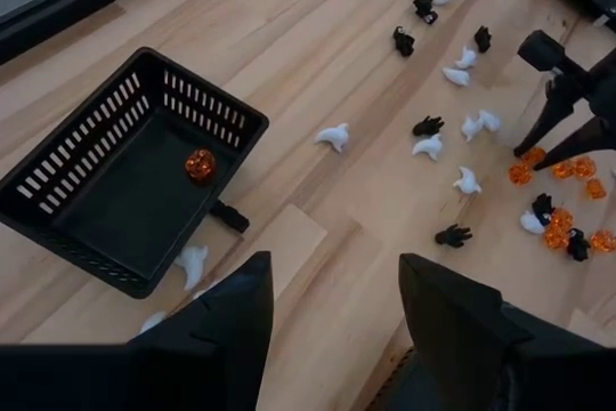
<question>Sorting detections by x ascending, would the black basket at 99,198 come after or before an object sitting exactly at the image centre?</question>
<answer>before</answer>
<question>Suppose the frame were flipped horizontally; would the orange rounded decoration at 201,160 then be leftward of the white ghost at 335,135?</question>
<answer>no</answer>
<question>Poking the orange rounded decoration at 201,160 so it moves away from the image's vertical centre line: left or right side?</question>
<answer>right</answer>
